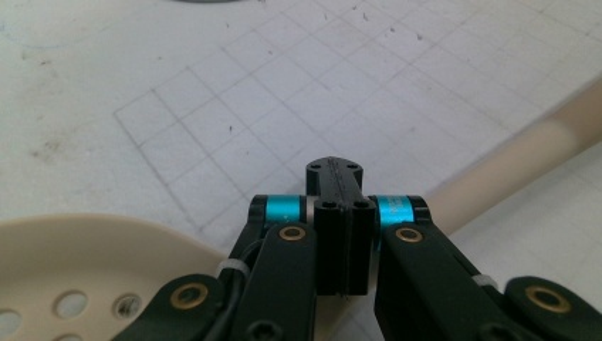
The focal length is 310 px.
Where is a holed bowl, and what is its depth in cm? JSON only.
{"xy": [87, 262], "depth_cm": 8.9}
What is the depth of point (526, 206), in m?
0.110
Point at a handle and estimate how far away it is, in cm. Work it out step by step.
Position in the image: (527, 158)
Endpoints: (511, 139), (537, 177)
Apparent size = sqrt((537 - 511)^2 + (177 - 139)^2) = 46 px
True size: about 1.7 cm
Depth = focal length * true size / apparent size = 310 * 1.7 / 46 = 11.5 cm
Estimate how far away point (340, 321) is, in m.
0.082
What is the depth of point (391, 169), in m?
0.118
